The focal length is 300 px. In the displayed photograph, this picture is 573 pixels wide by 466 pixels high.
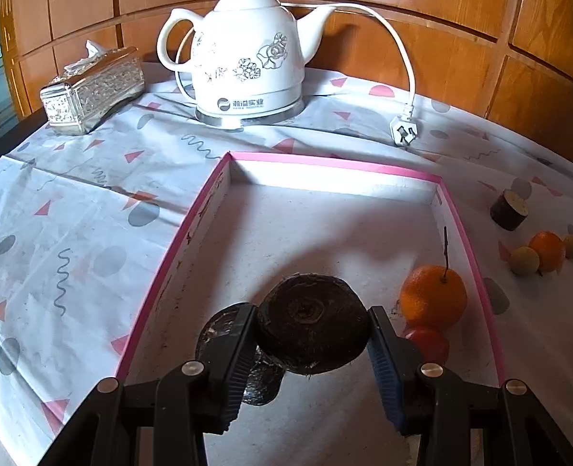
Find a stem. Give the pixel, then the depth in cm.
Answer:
(446, 252), 19.7 cm

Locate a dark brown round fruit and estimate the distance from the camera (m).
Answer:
[313,324], 0.101 m

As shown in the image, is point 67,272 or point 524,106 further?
point 524,106

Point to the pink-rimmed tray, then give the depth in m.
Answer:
(178, 245), 0.174 m

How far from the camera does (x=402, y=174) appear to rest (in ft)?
0.75

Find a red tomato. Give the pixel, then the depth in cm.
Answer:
(430,343), 12.9 cm

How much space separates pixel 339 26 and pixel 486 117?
10.81 inches

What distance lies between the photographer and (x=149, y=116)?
362mm

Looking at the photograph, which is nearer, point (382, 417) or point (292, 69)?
point (382, 417)

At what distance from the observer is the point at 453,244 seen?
0.19m

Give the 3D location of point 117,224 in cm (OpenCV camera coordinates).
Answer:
(-14.6, -0.7, 22.4)

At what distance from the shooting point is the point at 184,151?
29.2 cm

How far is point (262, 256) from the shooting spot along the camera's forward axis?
19.9cm

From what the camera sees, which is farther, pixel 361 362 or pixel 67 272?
pixel 67 272

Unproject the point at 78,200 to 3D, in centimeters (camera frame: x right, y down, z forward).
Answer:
(-21.8, -3.3, 25.0)

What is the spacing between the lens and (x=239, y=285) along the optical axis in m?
0.18

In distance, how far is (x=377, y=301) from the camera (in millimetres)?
174

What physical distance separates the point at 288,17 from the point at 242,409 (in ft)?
1.25

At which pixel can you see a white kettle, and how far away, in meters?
[246,57], 0.285 meters

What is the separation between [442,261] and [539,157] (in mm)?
358

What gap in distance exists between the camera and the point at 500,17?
25.1cm

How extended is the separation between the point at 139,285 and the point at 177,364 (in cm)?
6.7
